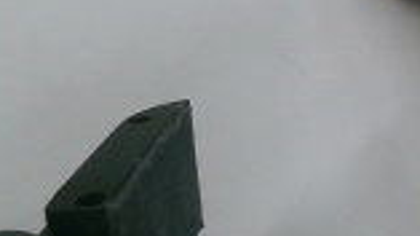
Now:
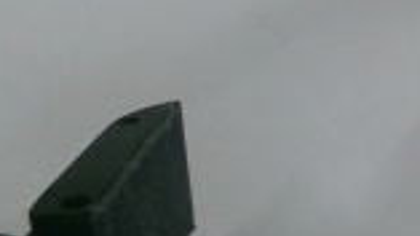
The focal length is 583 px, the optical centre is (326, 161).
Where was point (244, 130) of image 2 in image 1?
[246, 147]
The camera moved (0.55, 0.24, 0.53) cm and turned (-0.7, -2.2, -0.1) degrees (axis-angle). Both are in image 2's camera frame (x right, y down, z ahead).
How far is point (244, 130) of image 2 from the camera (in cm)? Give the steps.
In image 1: (246, 147)
Lens distortion: small
With the camera's turn undone = (246, 147) rotated by (0.7, 2.2, 0.1) degrees = (269, 140)
Shift in x = 269 - 244 = 25 px
Pixels from centre = 269 - 326 = -57 px
Depth = (focal length × move right - pixels from centre × move ahead) / shift = (583 × 0.55 - (-57) × 0.53) / 25 = (320.65 - (-30.21)) / 25 = 350.86 / 25 = 14.0 cm
